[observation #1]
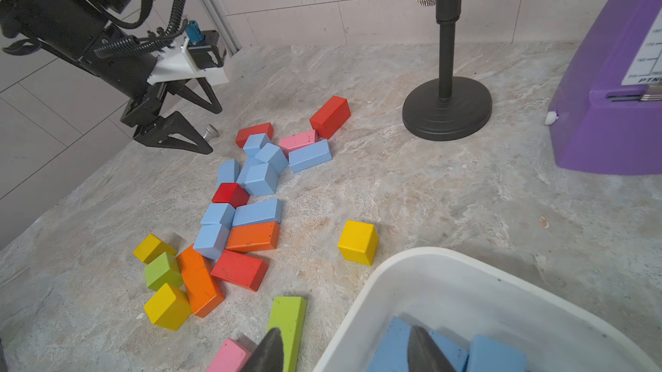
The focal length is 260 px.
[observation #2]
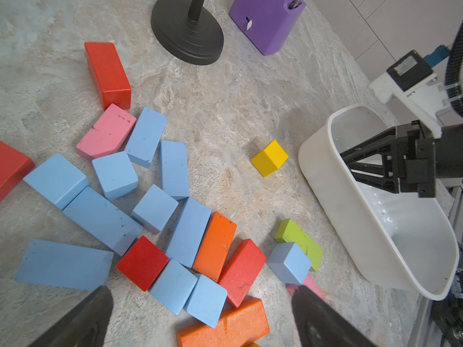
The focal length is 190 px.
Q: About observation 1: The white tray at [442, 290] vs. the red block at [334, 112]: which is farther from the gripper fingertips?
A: red block
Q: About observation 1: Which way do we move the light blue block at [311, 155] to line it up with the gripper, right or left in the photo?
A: right
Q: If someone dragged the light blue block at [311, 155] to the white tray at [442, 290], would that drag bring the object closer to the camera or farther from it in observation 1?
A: closer
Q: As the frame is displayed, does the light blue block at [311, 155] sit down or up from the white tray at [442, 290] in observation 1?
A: up
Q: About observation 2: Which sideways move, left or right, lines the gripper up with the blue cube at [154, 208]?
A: left
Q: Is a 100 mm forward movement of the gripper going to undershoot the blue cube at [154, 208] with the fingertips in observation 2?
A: no
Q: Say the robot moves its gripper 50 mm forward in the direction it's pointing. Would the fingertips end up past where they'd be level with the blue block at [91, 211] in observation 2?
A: no
